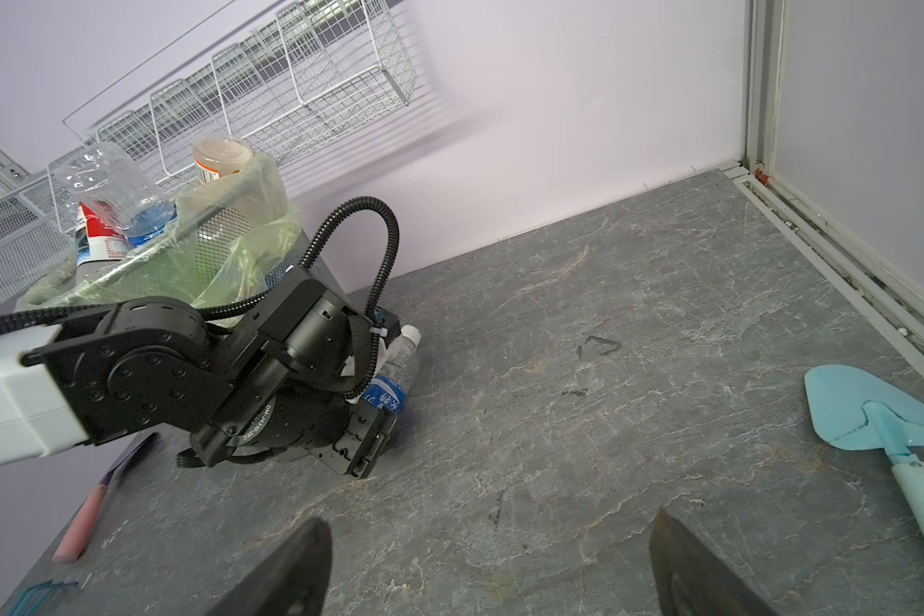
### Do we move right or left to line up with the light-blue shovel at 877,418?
right

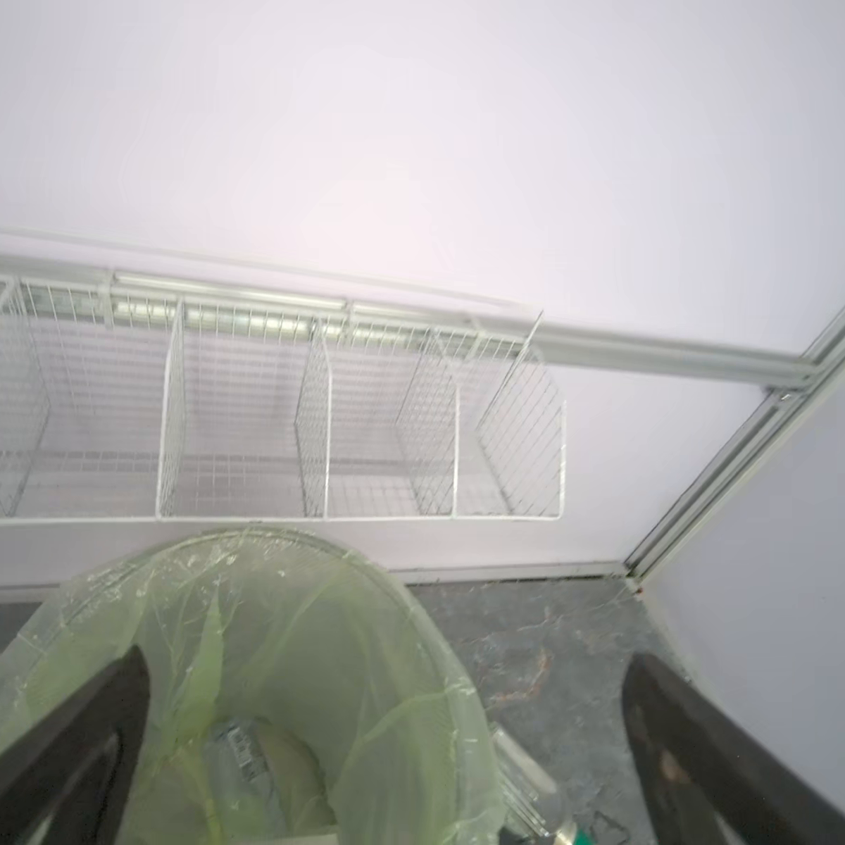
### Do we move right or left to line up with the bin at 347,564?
left

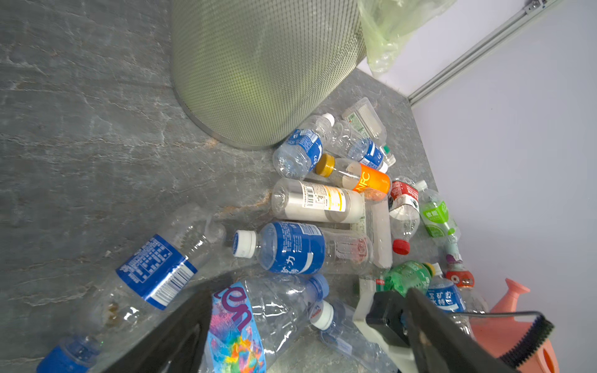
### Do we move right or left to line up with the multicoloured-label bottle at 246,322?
left

